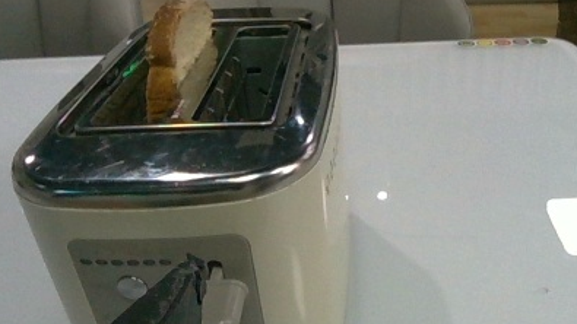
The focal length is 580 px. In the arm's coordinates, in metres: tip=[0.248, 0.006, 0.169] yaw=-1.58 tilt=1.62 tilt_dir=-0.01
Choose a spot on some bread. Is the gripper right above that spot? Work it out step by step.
Bread: at (176, 50)
Going straight down, the gripper lands: below the image
Offset right in the image ≈ -0.121 m
Offset up in the image ≈ 0.233 m
Image right, in the arm's axes = (cos(yaw), sin(yaw)) = (cos(-1.58), sin(-1.58)) = (-0.009, -1.000)
Image up, in the arm's axes = (-sin(yaw), cos(yaw)) = (1.000, -0.009)
Move = offset right * image right + offset up * image up = -0.121 * (-0.009, -1.000) + 0.233 * (1.000, -0.009) = (0.234, 0.119) m
Target = tip + move = (0.248, 0.006) + (0.234, 0.119) = (0.482, 0.125) m
Distance to move = sqrt(0.234^2 + 0.119^2) = 0.263 m
Lined up (within 0.02 m)? 0.263 >= 0.02, so no
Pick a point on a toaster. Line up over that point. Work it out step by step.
Toaster: at (187, 213)
Going straight down, the gripper lands: below the image
Offset right in the image ≈ -0.090 m
Offset up in the image ≈ 0.128 m
Image right, in the arm's axes = (cos(yaw), sin(yaw)) = (cos(-1.58), sin(-1.58)) = (-0.009, -1.000)
Image up, in the arm's axes = (-sin(yaw), cos(yaw)) = (1.000, -0.009)
Move = offset right * image right + offset up * image up = -0.090 * (-0.009, -1.000) + 0.128 * (1.000, -0.009) = (0.129, 0.089) m
Target = tip + move = (0.248, 0.006) + (0.129, 0.089) = (0.377, 0.095) m
Distance to move = sqrt(0.129^2 + 0.089^2) = 0.157 m
Lined up to begin with (within 0.02 m)? 0.157 >= 0.02, so no
